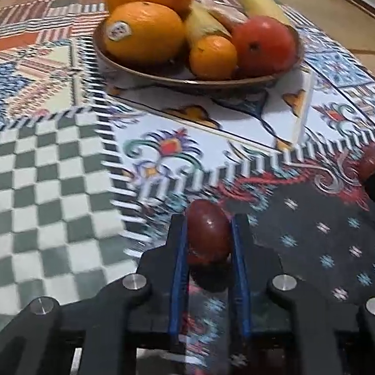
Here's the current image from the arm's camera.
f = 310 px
Could you figure out which of the small dark-red oval fruit @ [207, 235] and the shallow brown bowl @ [131, 63] is farther away? -> shallow brown bowl
Ignore everything else; how wide is the small orange @ [213, 58] (millimeters)? -> 34
